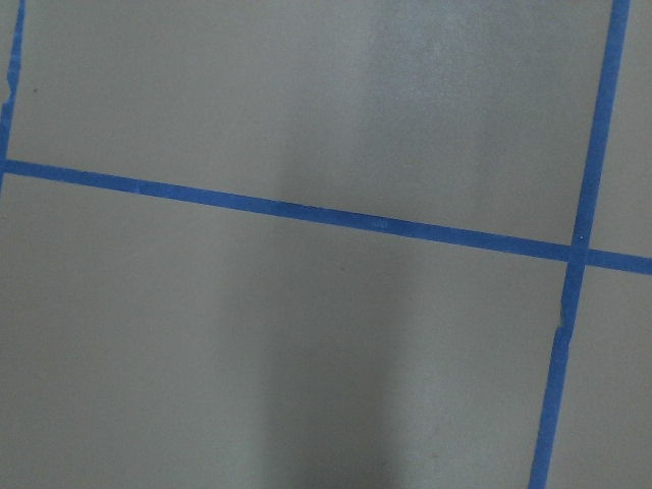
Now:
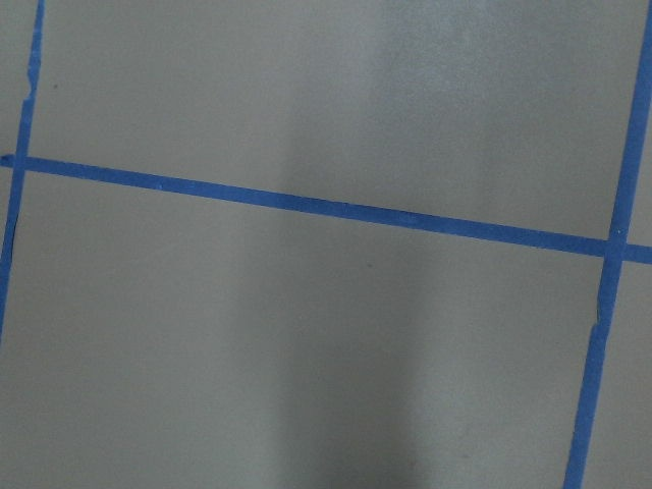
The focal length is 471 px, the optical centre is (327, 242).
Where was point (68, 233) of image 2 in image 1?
[46, 236]
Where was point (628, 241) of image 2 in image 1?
[590, 247]
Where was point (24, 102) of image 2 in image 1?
[4, 105]
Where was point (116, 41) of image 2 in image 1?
[96, 46]
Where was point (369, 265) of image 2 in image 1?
[342, 268]
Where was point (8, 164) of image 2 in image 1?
out of view
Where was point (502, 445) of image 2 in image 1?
[470, 445]
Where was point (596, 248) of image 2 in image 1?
[560, 252]
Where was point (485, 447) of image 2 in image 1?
[454, 447]
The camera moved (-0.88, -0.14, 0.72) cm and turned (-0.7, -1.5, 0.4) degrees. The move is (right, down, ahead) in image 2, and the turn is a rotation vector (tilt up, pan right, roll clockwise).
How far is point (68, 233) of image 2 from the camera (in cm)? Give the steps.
In image 1: (46, 236)
Lens distortion: small
Without the rotation = (46, 236) rotated by (0.7, 1.5, -0.4) degrees = (62, 232)
Shift in x = 62 - 68 = -6 px, too small to triangulate
Depth by eye: about 33.5 cm
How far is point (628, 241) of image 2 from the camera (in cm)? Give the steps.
In image 1: (590, 247)
Lens distortion: small
Without the rotation = (590, 247) rotated by (0.7, 1.5, -0.4) degrees = (606, 239)
Shift in x = 606 - 628 = -22 px
Pixels from centre = 606 - 327 = 279 px
Depth = (focal length * move right - pixels from centre * move ahead) / shift = (471 * (-0.88) - 279 * 0.72) / (-22) = (-414.48 - 200.88) / (-22) = -615.36 / (-22) = 28.0 cm
